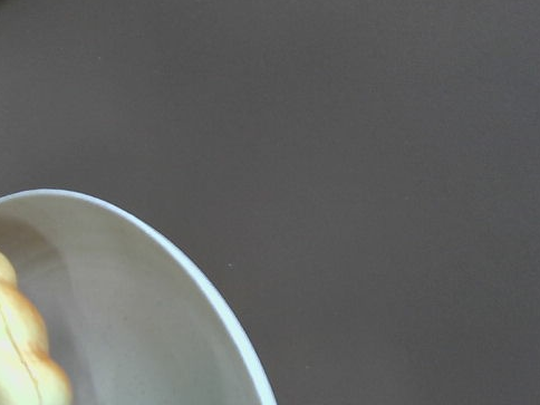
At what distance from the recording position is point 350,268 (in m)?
0.25

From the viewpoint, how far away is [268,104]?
10.45 inches

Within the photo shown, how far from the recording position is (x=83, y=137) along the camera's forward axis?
301mm

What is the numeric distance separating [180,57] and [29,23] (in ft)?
0.36

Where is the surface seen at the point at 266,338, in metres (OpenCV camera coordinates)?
(-0.002, 0.069, 0.258)

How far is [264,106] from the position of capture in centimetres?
26.6

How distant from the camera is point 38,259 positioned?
218 mm

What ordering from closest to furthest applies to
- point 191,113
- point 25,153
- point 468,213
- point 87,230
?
1. point 87,230
2. point 468,213
3. point 191,113
4. point 25,153

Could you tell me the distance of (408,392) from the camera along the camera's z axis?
236 mm

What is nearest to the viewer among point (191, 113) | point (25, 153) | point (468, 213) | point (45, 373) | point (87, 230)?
point (45, 373)

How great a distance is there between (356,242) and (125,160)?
138 mm

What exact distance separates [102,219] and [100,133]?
4.04 inches

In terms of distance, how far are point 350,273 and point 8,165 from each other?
22.2 cm

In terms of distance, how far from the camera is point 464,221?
0.23 m

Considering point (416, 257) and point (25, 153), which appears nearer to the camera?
point (416, 257)

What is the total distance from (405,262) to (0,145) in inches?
10.02

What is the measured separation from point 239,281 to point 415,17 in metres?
0.15

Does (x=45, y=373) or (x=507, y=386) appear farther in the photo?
(x=507, y=386)

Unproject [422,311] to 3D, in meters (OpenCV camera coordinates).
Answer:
(0.069, 0.050, 0.236)

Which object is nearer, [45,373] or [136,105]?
[45,373]

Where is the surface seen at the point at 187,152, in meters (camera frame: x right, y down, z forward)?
(-0.044, -0.027, 0.279)

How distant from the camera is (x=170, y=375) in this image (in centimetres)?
19.9

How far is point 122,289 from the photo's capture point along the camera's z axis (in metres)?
0.21
